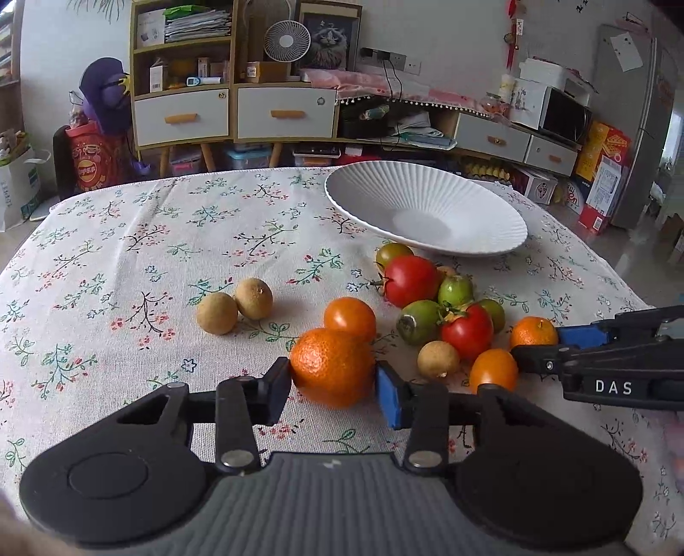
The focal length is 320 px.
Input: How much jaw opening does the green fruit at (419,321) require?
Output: about 0.026m
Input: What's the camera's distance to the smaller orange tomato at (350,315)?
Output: about 0.180m
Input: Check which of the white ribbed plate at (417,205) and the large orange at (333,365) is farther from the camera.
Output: the white ribbed plate
